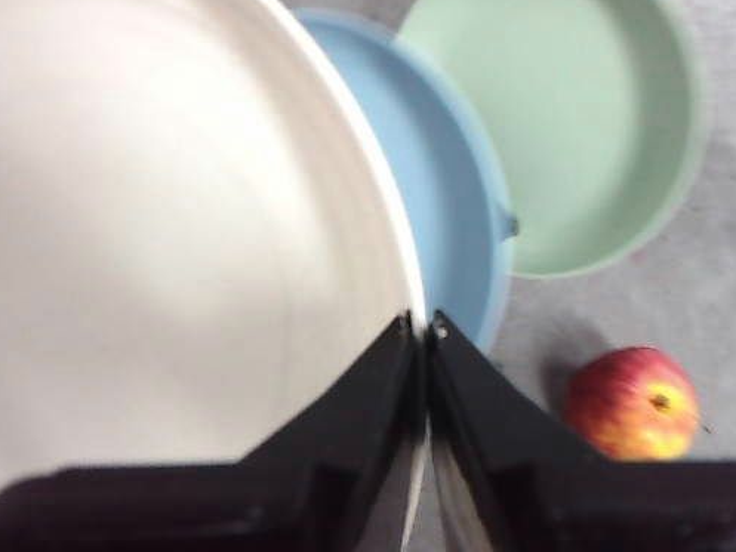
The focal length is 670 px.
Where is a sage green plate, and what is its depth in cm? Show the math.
Pixel: (569, 56)
Opposite edges: (489, 133), (685, 38)
Apparent span = sqrt((685 - 489)^2 + (133 - 38)^2) = 218 px
Physical span ≈ 12.8 cm
Depth = focal length * physical span / apparent span = 670 * 12.8 / 218 = 39.3 cm
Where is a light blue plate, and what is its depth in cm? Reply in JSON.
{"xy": [431, 136], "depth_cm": 28.6}
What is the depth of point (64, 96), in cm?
16.3
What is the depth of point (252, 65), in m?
0.149
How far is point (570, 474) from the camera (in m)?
0.056
